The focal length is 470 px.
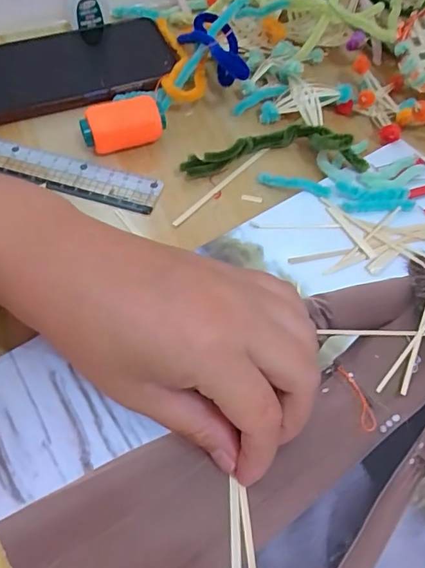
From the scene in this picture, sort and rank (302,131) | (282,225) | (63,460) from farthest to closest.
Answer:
(302,131) → (282,225) → (63,460)

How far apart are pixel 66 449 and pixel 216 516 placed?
75 mm

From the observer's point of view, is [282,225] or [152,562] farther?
[282,225]

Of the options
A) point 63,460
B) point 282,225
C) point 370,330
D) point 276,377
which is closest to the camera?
point 276,377

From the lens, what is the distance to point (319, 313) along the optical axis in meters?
0.264

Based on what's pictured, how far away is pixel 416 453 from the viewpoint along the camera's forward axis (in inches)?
9.01

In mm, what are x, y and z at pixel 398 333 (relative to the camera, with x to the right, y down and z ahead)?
(102, 27, 259)

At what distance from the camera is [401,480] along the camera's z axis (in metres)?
0.223

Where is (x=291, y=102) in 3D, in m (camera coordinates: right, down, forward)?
(0.056, -0.129, 0.332)

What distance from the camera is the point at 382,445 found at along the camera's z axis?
23.0cm

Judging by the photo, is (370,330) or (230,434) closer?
(230,434)

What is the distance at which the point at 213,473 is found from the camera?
0.221 metres

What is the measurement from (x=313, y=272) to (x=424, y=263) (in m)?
0.068

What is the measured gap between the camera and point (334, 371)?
249 mm

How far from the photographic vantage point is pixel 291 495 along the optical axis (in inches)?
8.65

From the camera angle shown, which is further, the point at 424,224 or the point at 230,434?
the point at 424,224

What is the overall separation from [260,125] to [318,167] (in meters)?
0.061

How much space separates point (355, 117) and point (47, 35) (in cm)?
24.7

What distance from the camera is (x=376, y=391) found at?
24.3cm

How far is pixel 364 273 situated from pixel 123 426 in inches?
6.28

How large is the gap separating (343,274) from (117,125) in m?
0.172

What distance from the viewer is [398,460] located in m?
0.228

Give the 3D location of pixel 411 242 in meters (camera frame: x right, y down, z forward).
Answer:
(0.122, -0.026, 0.289)
